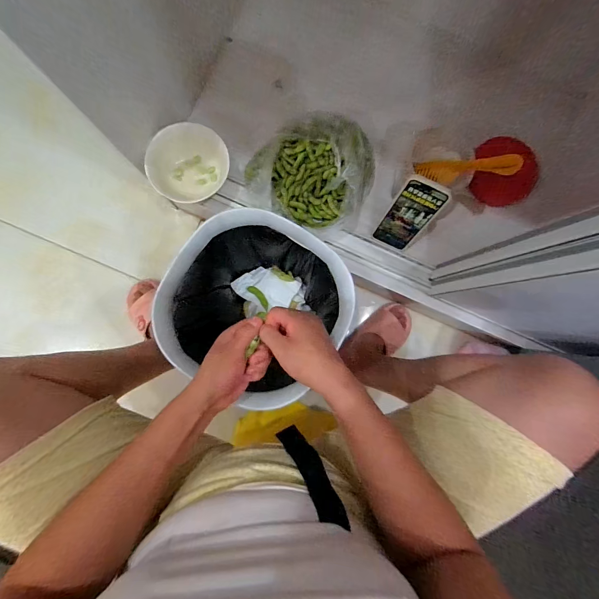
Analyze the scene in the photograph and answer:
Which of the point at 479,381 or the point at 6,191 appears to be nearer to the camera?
the point at 479,381

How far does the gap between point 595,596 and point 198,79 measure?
3.310ft

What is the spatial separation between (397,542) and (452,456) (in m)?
0.112

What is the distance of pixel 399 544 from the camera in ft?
0.977

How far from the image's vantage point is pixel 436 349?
2.474 ft

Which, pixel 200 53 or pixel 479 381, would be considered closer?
pixel 479 381

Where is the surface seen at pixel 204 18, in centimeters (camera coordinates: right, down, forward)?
(-17.4, -51.4, 54.6)

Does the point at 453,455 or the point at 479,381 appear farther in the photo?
the point at 479,381

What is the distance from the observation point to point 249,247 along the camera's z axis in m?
0.549

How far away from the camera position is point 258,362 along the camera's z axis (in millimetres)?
372

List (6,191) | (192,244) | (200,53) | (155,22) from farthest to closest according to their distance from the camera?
(6,191) → (200,53) → (155,22) → (192,244)

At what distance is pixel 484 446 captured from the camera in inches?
13.11

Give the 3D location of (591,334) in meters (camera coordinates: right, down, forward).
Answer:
(0.547, 0.065, 0.559)

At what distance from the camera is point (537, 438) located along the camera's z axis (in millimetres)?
326

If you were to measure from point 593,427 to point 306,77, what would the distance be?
780 mm

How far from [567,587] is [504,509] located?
0.673 feet

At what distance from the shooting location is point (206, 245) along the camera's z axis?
0.461 m

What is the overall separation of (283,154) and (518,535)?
746mm

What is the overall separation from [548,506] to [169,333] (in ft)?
1.972

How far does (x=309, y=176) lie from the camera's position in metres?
0.588

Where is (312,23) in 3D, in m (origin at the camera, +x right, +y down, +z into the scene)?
(0.027, -0.567, 0.614)

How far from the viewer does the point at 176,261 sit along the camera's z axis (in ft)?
1.429

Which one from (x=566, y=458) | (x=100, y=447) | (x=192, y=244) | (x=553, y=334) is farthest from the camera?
(x=553, y=334)
